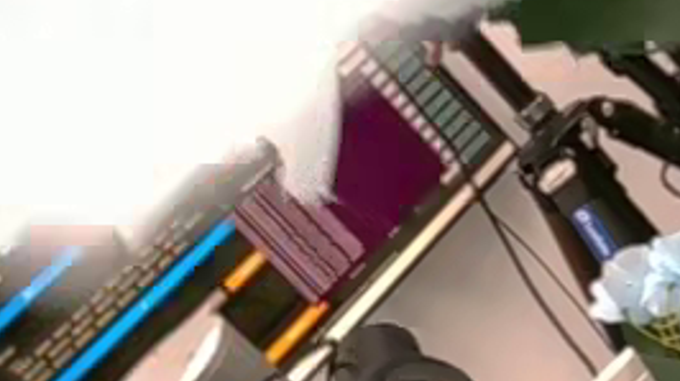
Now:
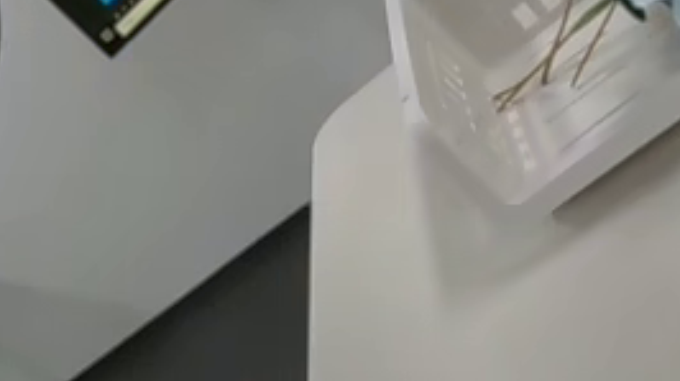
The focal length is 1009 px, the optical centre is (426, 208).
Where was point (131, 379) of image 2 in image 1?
out of view
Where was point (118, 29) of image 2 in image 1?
out of view
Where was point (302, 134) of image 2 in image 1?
out of view
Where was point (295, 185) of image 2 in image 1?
out of view
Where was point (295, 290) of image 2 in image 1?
out of view
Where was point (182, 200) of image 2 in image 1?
out of view
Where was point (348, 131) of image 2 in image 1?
out of view
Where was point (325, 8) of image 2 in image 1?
out of view
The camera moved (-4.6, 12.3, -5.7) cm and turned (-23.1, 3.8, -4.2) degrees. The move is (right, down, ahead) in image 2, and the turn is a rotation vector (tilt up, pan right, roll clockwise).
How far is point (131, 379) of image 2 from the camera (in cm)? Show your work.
Same point in image 1: out of view, so can't triangulate
Estimated depth ~ 289.6 cm
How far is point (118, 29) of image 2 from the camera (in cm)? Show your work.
Same point in image 1: out of view, so can't triangulate
Estimated depth ~ 188.5 cm
